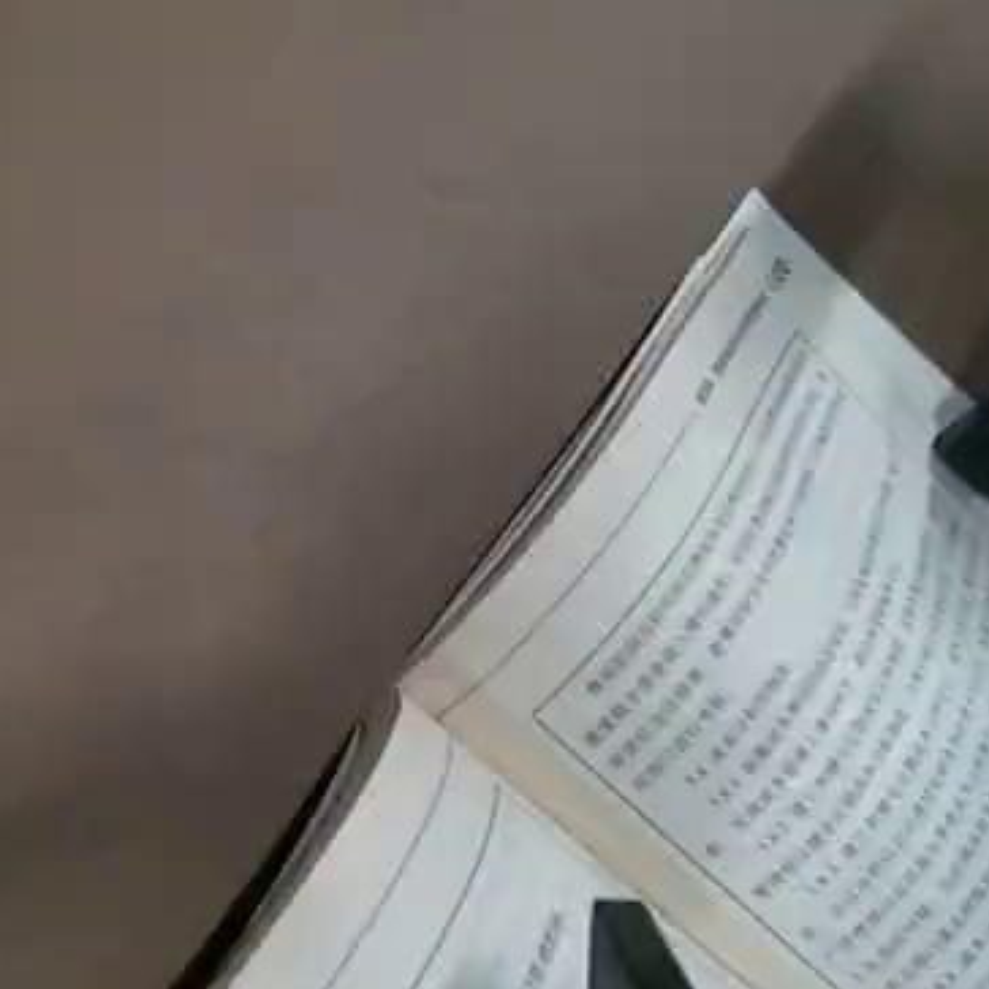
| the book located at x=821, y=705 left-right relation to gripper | right |
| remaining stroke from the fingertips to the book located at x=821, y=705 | 6.4 cm |
